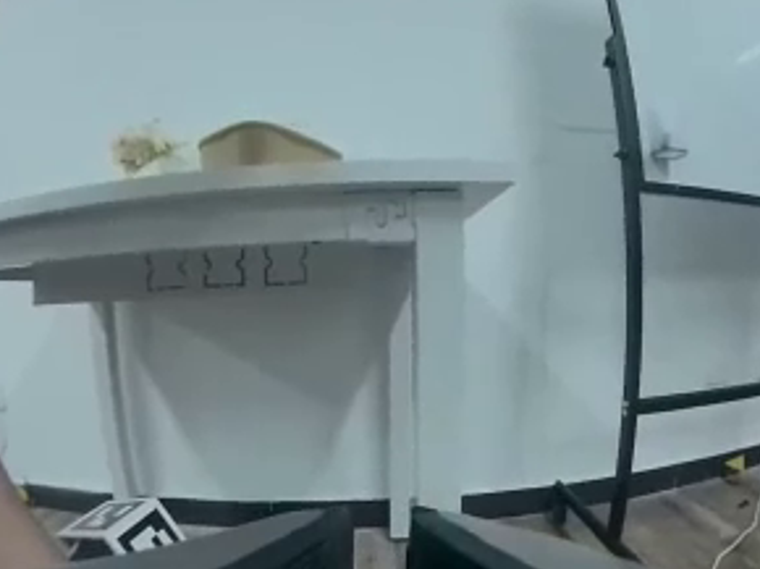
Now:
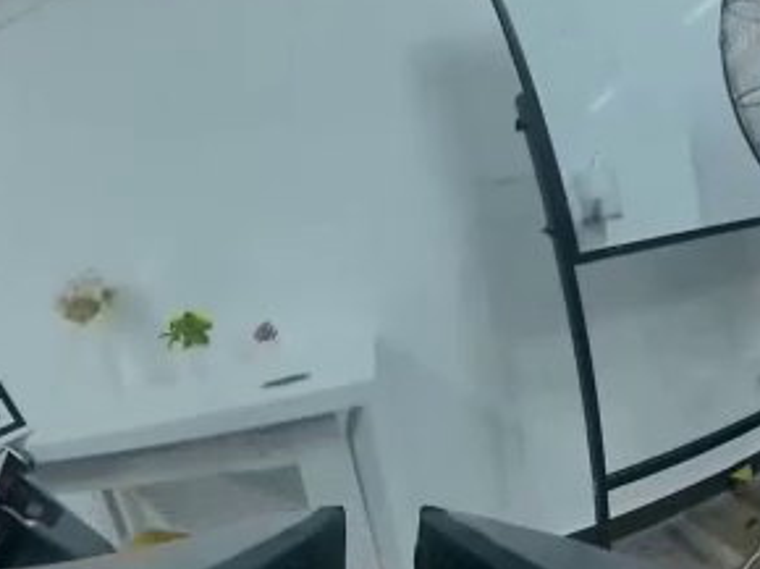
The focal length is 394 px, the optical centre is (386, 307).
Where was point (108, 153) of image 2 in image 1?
[197, 21]
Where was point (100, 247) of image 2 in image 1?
[168, 106]
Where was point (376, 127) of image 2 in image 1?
[464, 51]
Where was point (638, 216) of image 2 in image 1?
[696, 164]
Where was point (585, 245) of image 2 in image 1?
[650, 175]
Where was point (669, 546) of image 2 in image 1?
[666, 513]
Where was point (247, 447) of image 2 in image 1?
[372, 209]
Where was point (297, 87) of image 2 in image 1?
[396, 1]
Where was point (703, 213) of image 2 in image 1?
[753, 185]
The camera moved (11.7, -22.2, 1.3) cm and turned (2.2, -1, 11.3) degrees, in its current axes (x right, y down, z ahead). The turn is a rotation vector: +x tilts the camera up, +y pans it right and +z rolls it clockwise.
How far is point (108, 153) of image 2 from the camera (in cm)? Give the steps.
Match in image 1: (197, 21)
Lens distortion: too large to triangulate
Depth ≈ 93.8 cm
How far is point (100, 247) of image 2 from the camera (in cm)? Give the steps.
Match in image 1: (168, 106)
Lens distortion: too large to triangulate
Depth ≈ 94.2 cm
